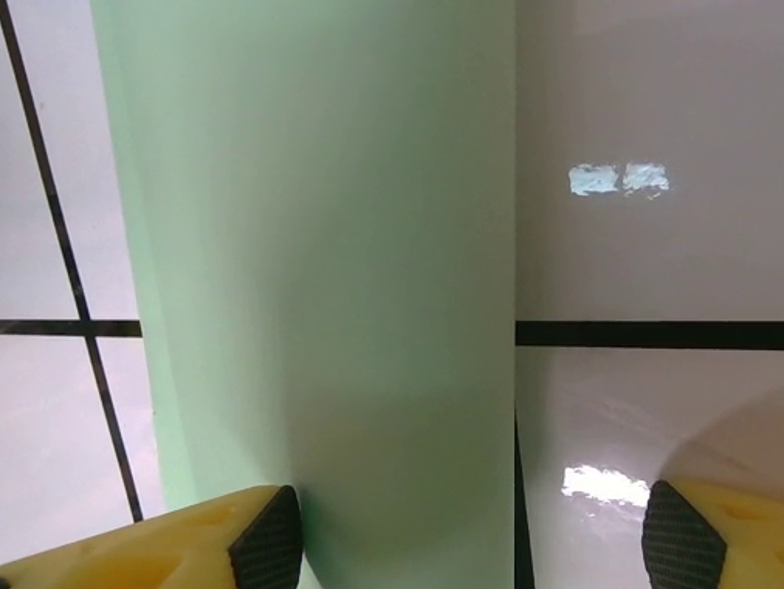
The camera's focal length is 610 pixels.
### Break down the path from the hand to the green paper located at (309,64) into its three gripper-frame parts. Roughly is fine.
The green paper located at (309,64) is 27 mm left, 61 mm up and 37 mm forward.

